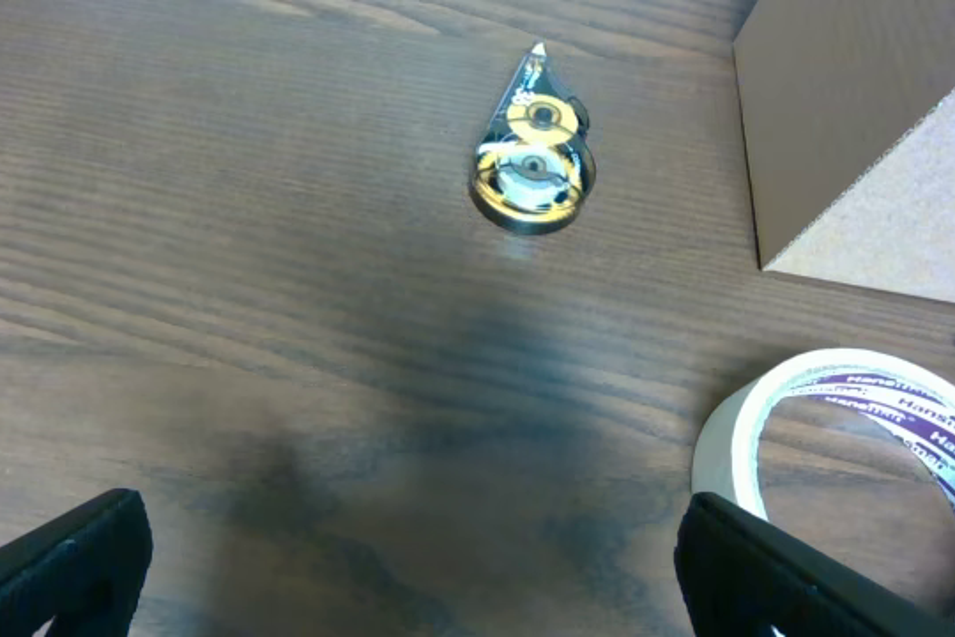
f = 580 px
How far is it from the fingertips to the white tape roll? Roughly is fine. -> 17 cm
